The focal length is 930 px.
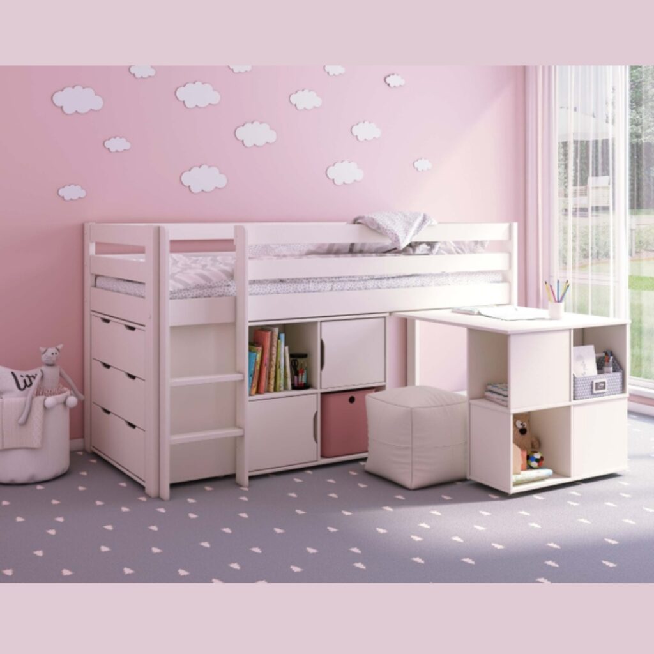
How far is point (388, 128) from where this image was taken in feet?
15.6

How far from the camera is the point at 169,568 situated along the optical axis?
2.67m

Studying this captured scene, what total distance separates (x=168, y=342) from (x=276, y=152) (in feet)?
4.77

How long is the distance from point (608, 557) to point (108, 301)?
214cm

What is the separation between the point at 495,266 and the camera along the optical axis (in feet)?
14.2

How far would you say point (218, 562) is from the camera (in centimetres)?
271

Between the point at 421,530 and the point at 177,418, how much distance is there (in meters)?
1.06

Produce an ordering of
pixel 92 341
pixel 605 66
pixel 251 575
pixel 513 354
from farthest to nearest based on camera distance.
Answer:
1. pixel 605 66
2. pixel 92 341
3. pixel 513 354
4. pixel 251 575

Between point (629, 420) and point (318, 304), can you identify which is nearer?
point (318, 304)

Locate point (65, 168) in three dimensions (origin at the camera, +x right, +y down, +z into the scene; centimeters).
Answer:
(-110, -67, 392)

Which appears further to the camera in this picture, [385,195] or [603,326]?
[385,195]

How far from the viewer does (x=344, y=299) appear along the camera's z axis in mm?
3844

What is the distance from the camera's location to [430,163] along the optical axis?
489 centimetres

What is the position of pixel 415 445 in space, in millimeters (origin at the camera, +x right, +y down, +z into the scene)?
(330, 442, 3461)

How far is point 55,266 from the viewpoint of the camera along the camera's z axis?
155 inches

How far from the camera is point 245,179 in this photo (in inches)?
171

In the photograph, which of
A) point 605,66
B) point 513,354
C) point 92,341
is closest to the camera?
point 513,354

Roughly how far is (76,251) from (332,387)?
49.0 inches

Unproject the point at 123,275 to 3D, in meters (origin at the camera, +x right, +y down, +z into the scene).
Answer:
(-0.79, -0.20, 3.59)

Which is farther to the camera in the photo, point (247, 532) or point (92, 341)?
point (92, 341)

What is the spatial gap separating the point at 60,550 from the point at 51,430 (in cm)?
83

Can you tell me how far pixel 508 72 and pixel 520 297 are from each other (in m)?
1.24

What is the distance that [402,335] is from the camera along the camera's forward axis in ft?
15.3
